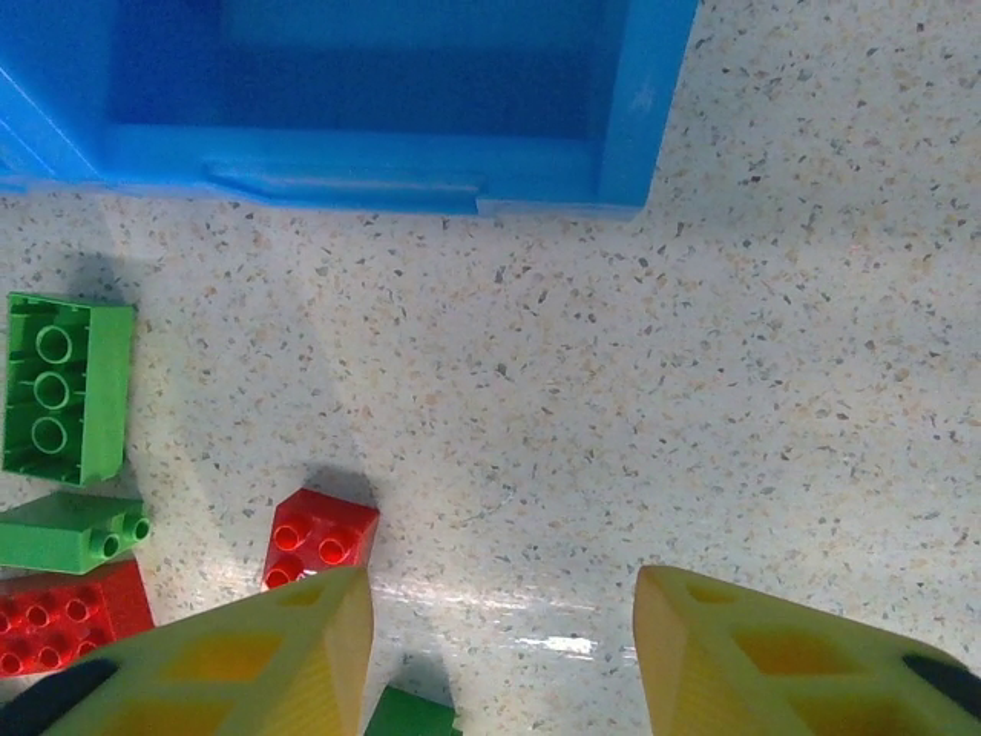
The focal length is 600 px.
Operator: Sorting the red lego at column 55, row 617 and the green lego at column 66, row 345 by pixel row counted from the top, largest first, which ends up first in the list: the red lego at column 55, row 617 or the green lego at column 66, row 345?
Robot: the red lego
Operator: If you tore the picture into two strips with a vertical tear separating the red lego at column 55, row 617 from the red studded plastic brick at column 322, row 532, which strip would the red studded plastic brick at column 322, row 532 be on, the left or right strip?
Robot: right
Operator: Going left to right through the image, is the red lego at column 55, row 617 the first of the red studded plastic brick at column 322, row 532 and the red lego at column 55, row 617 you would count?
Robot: yes
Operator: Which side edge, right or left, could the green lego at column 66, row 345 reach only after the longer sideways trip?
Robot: right
